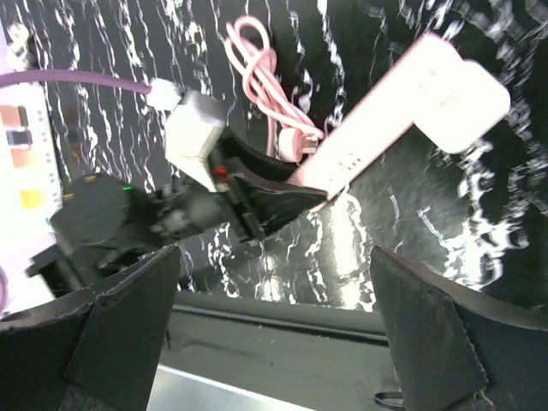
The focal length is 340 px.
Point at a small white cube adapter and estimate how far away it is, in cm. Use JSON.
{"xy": [197, 123], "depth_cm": 25.0}
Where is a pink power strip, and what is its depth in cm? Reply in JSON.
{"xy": [383, 116], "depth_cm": 29.1}
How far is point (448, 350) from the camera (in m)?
0.08
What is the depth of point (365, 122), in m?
0.30
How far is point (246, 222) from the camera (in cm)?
32.8
